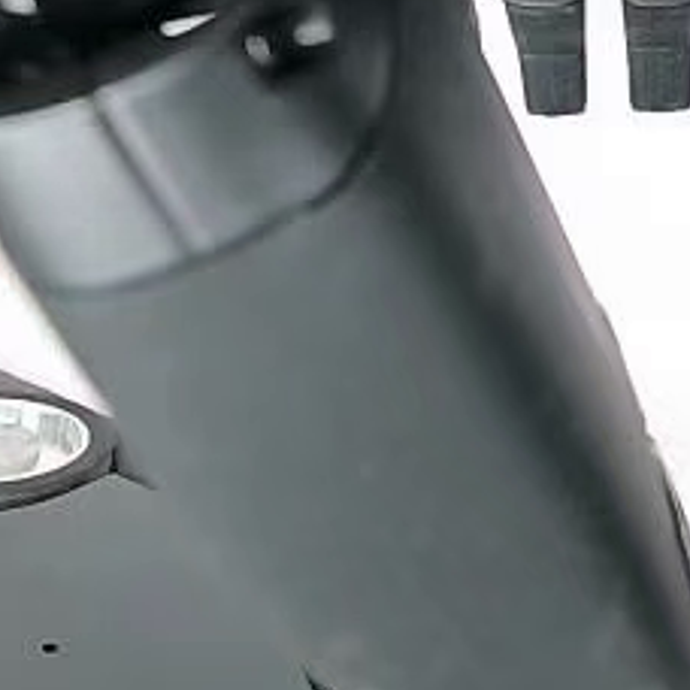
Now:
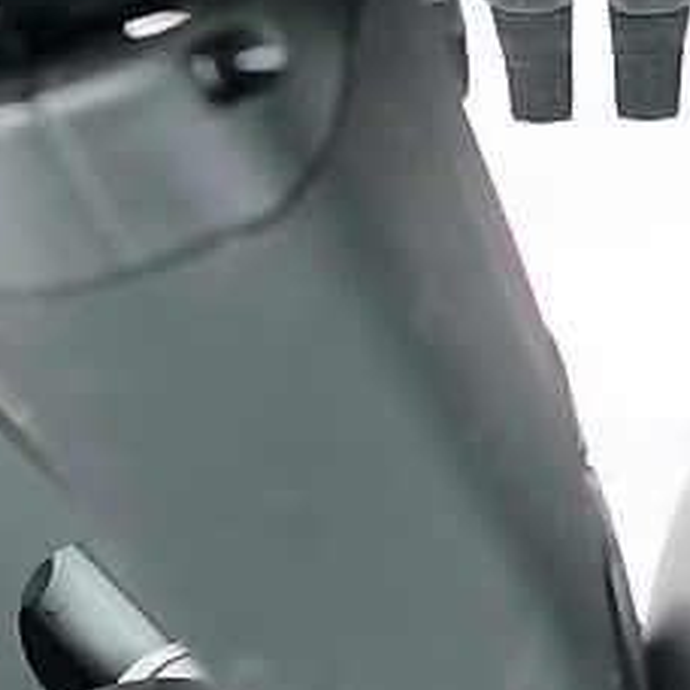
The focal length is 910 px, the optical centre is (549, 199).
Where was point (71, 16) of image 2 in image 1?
on the gripper
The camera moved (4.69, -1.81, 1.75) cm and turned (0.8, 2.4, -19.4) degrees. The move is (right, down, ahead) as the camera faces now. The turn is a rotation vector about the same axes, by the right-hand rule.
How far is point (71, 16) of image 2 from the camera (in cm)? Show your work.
Same point in image 1: it moves with the camera, so can't triangulate
Depth by eye ≈ 6.1 cm
